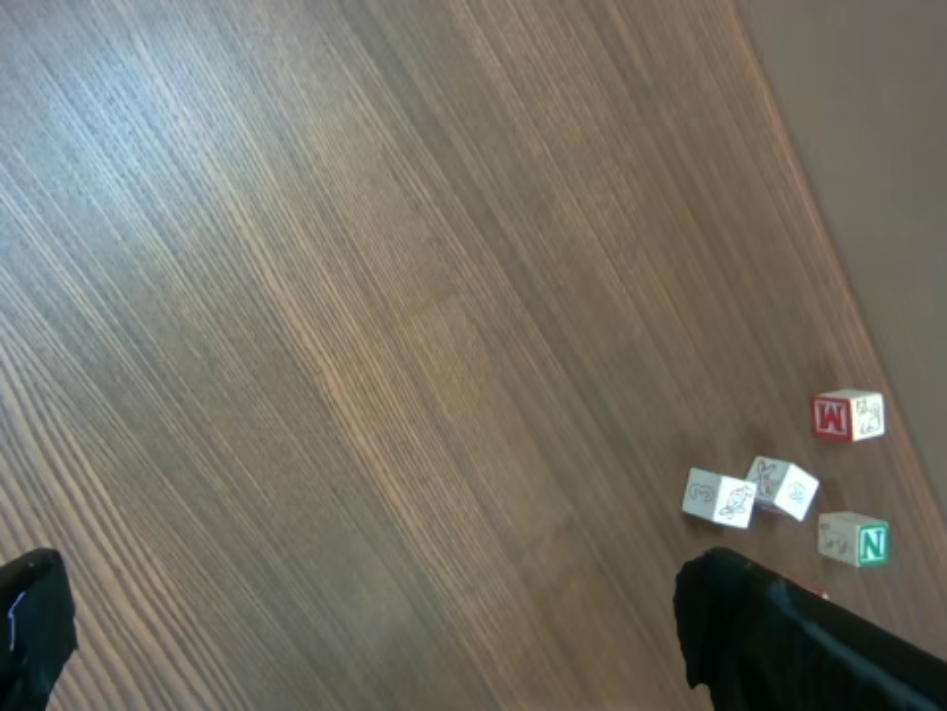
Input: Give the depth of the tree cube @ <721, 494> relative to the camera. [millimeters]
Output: 409
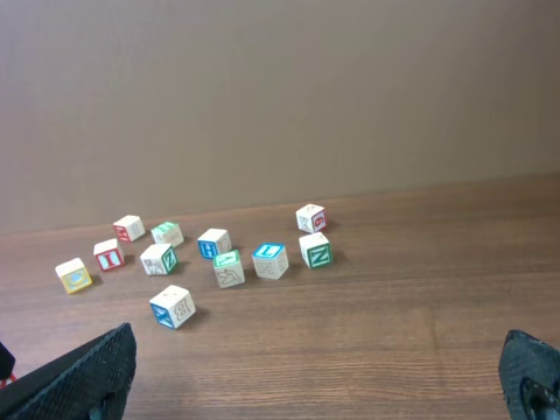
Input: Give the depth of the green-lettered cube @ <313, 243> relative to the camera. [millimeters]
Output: 453
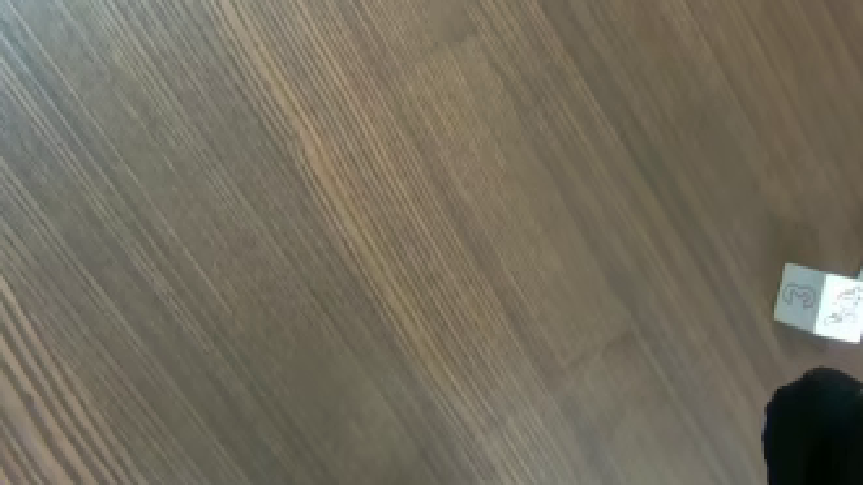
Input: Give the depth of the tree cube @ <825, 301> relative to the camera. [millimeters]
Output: 409
